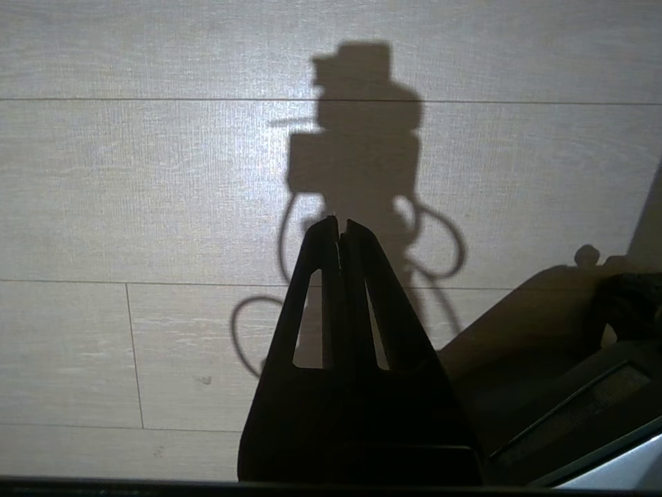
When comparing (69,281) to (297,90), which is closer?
(297,90)

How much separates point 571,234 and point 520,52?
197 millimetres

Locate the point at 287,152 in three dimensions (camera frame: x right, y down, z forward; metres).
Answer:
(-0.045, -0.099, 0.459)

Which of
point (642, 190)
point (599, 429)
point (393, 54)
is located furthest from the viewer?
point (642, 190)

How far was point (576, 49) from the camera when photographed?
0.44 meters

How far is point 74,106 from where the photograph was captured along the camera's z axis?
436 millimetres

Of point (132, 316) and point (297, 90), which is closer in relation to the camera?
point (297, 90)

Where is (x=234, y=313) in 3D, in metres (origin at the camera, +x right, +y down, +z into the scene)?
(-0.112, 0.074, 0.510)

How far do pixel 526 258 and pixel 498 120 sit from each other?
0.15 metres

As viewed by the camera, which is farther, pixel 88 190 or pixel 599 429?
pixel 88 190

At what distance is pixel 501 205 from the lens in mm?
485

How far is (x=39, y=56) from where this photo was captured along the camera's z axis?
42.1 cm

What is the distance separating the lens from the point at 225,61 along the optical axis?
0.43 metres

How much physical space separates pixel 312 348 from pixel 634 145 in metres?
0.40

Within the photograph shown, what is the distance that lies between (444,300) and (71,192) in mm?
428

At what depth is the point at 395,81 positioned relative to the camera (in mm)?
444

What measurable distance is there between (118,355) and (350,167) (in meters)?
0.35

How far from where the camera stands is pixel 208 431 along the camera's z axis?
56.0cm

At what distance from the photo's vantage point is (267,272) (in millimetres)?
497

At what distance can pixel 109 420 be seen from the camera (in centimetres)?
55.1

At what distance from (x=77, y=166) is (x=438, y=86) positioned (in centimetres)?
38.0

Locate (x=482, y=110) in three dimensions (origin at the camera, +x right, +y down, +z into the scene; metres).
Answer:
(0.149, -0.138, 0.456)

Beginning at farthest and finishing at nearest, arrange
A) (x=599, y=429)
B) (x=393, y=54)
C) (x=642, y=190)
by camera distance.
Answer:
1. (x=642, y=190)
2. (x=393, y=54)
3. (x=599, y=429)
